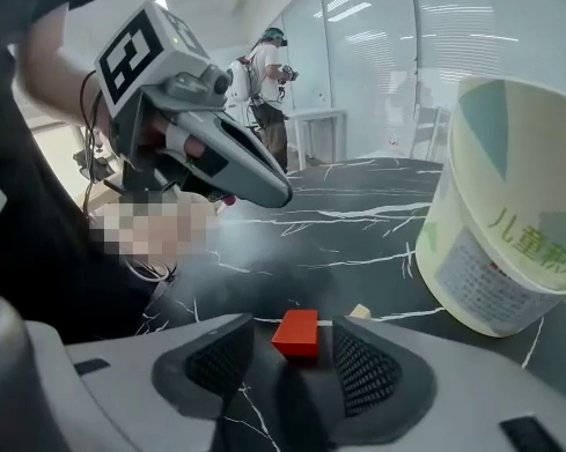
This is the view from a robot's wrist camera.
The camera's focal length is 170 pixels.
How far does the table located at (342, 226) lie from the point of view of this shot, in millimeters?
roughly 248 millimeters
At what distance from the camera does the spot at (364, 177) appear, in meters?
roughly 0.356 meters
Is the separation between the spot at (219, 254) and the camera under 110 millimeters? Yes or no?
no
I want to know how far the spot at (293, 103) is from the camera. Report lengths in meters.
roughly 2.553 meters
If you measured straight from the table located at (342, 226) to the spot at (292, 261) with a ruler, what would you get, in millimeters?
roughly 94 millimeters
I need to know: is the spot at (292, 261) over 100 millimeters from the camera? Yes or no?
yes
